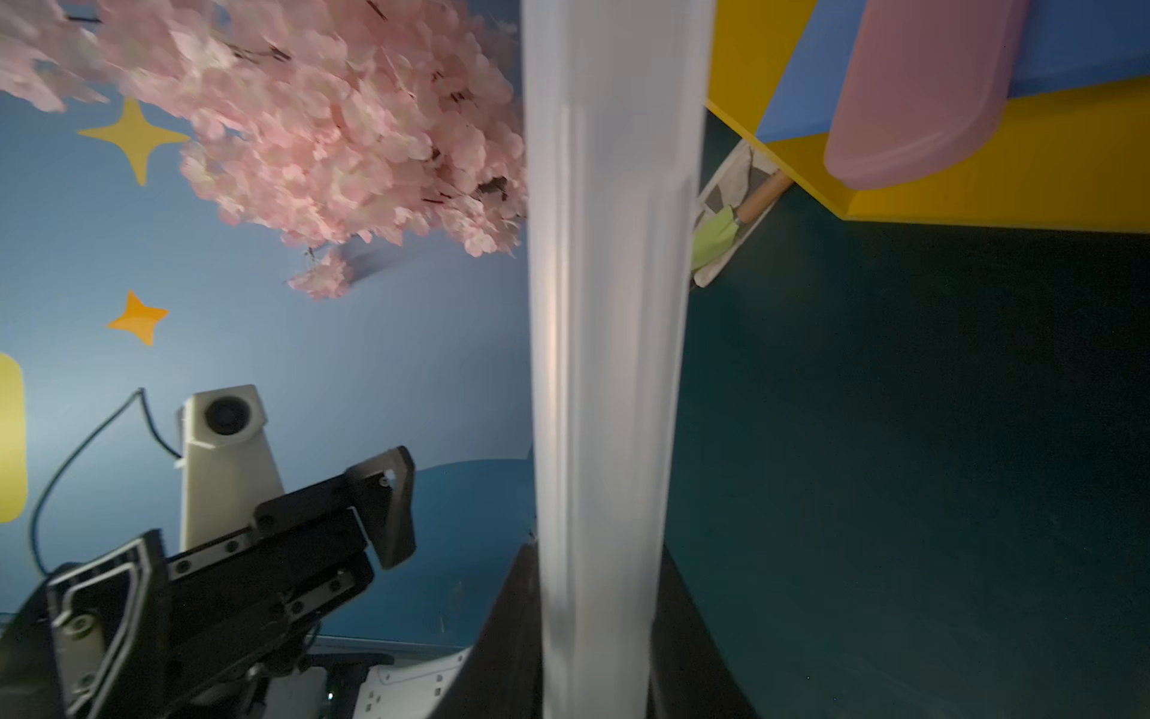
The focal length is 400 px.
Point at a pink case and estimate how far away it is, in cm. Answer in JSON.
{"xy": [932, 61], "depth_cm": 20.2}
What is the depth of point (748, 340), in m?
0.451
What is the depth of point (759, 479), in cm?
38.0
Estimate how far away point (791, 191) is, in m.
0.477
